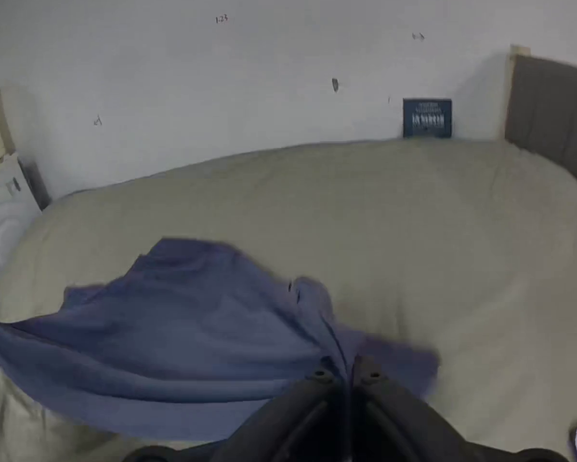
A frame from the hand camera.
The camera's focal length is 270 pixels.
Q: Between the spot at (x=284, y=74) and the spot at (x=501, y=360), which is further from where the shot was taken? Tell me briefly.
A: Farther: the spot at (x=284, y=74)
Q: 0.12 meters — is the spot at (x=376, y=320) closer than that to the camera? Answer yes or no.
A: No.
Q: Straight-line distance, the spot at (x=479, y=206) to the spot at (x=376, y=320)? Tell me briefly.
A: Roughly 0.31 meters in a straight line.
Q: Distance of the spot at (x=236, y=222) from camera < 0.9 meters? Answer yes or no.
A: Yes.
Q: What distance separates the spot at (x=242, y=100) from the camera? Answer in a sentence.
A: The depth is 0.87 meters.
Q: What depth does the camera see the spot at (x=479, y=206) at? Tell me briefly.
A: 0.41 meters or so.
